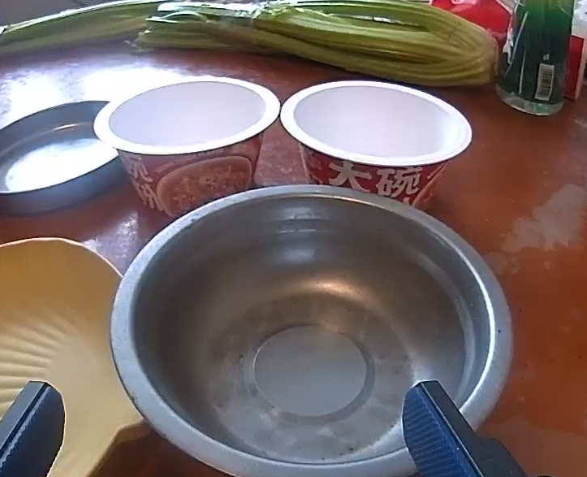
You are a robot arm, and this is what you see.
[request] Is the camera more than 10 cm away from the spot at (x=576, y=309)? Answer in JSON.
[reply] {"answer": true}
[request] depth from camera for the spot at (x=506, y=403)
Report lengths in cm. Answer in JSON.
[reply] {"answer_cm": 19.4}
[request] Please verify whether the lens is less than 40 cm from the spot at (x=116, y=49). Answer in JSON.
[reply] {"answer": false}
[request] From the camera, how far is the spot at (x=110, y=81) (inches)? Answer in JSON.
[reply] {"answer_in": 18.8}
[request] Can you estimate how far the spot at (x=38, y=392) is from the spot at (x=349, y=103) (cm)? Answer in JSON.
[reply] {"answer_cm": 27.0}
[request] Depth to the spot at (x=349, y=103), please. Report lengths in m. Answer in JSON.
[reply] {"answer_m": 0.319}
